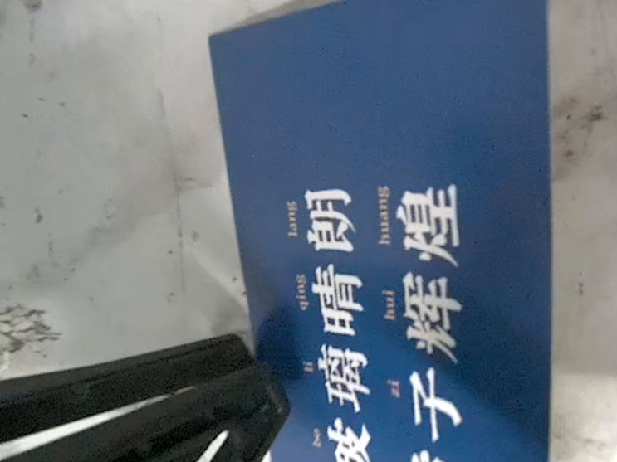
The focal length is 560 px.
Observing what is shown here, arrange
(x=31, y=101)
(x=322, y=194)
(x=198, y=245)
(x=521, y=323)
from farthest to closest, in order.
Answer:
(x=31, y=101) → (x=198, y=245) → (x=322, y=194) → (x=521, y=323)

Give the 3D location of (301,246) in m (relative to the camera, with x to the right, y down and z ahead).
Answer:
(0.000, 0.004, 0.145)

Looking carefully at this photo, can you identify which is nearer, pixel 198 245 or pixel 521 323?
pixel 521 323

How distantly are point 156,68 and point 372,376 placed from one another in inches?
3.87

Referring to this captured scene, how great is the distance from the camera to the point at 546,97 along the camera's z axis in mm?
102

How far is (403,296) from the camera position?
0.127 m

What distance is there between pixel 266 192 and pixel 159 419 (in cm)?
5.5

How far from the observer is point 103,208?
0.629ft

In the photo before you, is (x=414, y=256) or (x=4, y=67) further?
(x=4, y=67)

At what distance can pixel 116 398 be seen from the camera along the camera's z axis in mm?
150

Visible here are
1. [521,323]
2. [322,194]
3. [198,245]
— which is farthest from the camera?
[198,245]

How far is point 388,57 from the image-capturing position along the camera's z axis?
12.1cm

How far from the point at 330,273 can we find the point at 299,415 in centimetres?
4.1

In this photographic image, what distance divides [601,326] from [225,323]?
105mm

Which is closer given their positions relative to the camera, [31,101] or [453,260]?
[453,260]

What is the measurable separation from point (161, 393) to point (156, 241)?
4.5 centimetres

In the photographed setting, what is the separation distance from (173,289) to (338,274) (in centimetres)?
6.2

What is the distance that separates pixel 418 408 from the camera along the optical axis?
0.425 ft

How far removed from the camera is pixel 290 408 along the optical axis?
6.14 inches

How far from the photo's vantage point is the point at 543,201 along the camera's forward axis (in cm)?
10.3

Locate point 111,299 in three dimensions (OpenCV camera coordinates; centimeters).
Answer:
(-6.0, 2.0, 19.7)

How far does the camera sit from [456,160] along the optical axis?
114 millimetres

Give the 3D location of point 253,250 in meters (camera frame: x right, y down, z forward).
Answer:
(-0.013, 0.005, 0.156)
